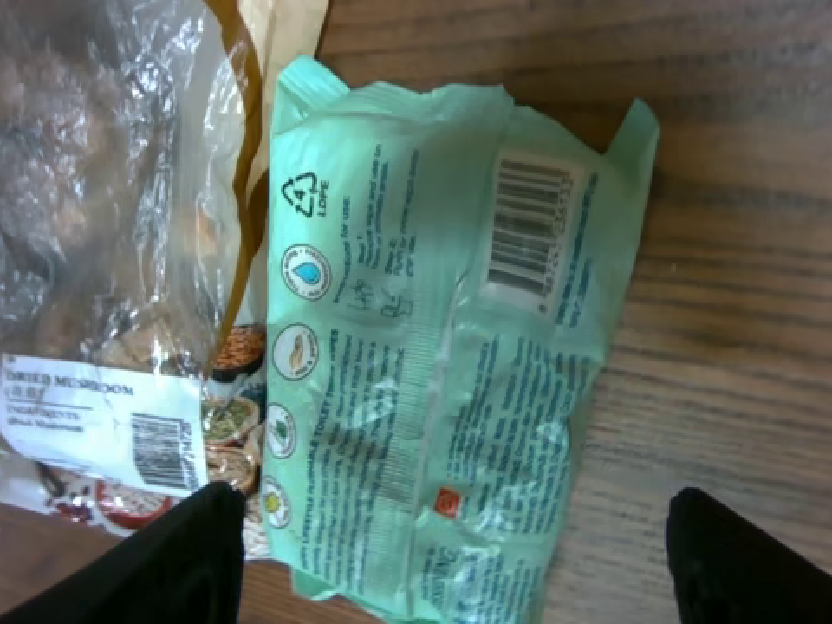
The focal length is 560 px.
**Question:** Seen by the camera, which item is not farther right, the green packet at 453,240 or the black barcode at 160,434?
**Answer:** the black barcode

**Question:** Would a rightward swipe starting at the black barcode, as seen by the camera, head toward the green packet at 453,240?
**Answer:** yes

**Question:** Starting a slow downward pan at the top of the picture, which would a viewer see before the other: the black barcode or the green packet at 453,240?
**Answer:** the green packet

